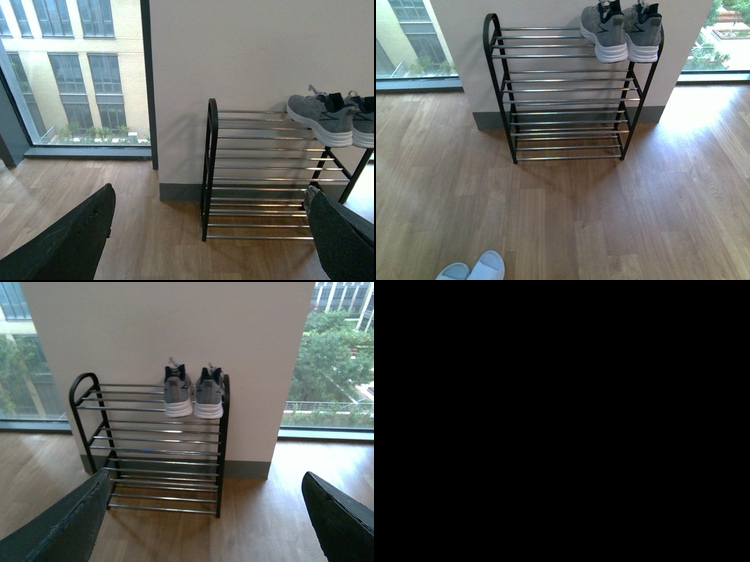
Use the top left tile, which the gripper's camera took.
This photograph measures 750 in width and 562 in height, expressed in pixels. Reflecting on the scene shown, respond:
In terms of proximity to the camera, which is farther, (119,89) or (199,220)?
(119,89)

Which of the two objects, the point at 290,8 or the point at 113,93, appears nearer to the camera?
the point at 290,8

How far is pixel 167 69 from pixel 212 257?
0.650 m

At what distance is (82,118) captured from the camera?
4.497ft

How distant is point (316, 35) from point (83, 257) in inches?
29.48

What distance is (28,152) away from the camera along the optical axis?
1348 millimetres

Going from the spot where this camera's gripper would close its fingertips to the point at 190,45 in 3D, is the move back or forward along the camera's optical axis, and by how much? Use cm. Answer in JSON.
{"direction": "forward", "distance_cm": 55.0}

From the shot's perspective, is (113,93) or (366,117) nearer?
(366,117)

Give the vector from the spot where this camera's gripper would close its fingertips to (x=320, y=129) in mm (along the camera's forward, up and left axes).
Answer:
(460, 56, -316)

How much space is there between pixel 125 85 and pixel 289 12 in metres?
0.877

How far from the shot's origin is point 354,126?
51.8 cm

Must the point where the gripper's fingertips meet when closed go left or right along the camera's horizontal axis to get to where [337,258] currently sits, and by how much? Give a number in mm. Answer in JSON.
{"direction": "right", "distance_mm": 43}

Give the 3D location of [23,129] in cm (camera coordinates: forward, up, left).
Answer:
(135.5, 8.3, 96.0)

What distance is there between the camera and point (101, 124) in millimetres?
1379

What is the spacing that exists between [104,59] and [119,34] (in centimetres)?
15.9

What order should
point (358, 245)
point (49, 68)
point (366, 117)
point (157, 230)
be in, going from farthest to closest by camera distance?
point (49, 68)
point (157, 230)
point (366, 117)
point (358, 245)

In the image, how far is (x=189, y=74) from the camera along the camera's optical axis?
0.694m

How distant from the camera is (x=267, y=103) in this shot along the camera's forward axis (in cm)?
72.0

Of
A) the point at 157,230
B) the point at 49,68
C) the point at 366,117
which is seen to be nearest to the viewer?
the point at 366,117

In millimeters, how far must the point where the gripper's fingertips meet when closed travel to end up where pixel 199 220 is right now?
888

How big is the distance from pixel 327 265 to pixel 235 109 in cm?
67.8

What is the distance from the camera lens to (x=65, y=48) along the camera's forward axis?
115.3 cm

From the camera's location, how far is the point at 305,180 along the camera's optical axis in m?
0.920

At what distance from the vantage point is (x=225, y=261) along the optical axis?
2.645ft

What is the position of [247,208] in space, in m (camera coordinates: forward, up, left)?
(0.975, -0.271, -0.254)

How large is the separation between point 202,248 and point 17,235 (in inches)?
29.24

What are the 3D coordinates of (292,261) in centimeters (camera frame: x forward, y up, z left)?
(80.6, -41.3, -36.9)
